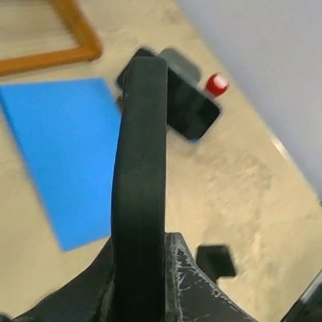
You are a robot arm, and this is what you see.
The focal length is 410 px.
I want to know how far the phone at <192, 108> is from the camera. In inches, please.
22.8 inches.
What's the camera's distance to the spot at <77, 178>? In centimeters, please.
53.3 centimeters.
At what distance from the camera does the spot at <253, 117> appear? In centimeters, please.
81.2 centimeters.
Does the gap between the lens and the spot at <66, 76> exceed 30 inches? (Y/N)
N.
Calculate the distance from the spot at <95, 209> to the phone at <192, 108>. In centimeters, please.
19.2 centimeters.
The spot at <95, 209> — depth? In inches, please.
20.8 inches.
